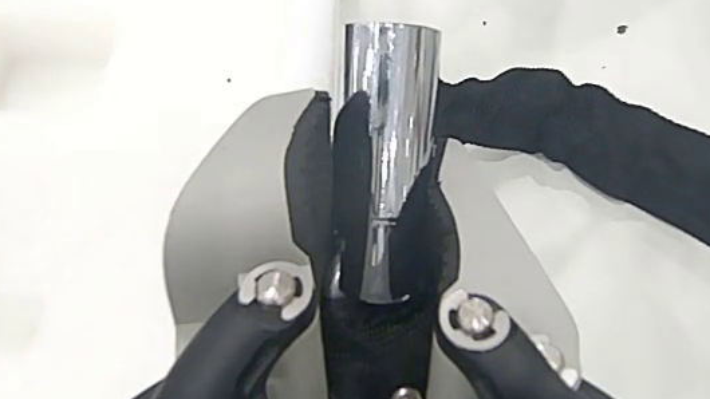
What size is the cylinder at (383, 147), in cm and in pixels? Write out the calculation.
Actual size ≈ 5.0 cm
Endpoints: (377, 303), (389, 23)
Apparent size = sqrt((389 - 377)^2 + (303 - 23)^2) = 280 px
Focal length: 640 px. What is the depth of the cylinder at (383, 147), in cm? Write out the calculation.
Depth = focal length * actual size / apparent size = 640 * 5.0 / 280 = 11.4 cm
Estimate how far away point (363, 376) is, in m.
0.10
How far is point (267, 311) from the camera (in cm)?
8.2
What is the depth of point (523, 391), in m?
0.08
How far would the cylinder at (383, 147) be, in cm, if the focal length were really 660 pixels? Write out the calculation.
Depth = focal length * actual size / apparent size = 660 * 5.0 / 280 = 11.8 cm
